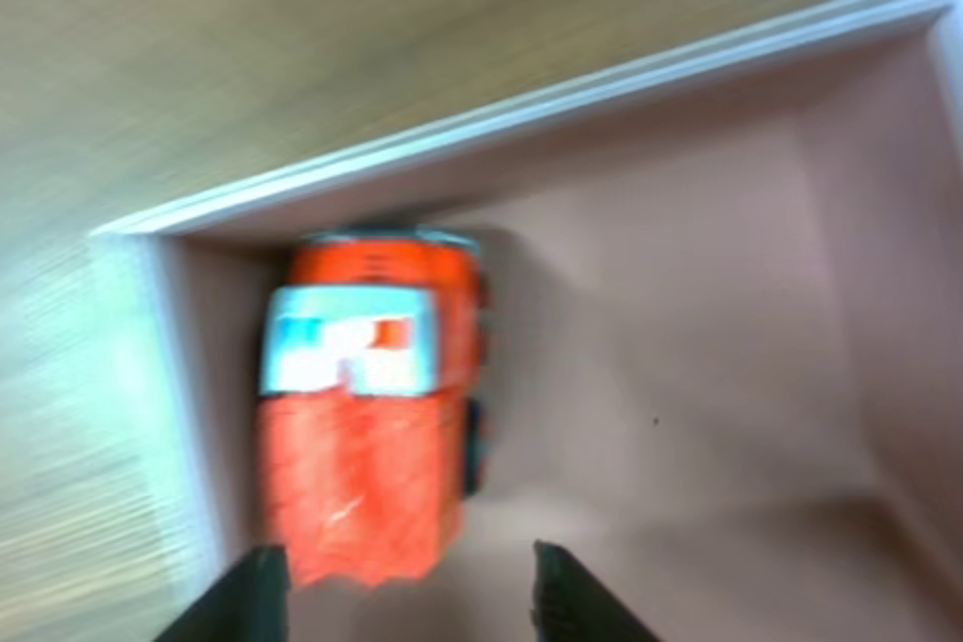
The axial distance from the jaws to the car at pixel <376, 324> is 91 mm.
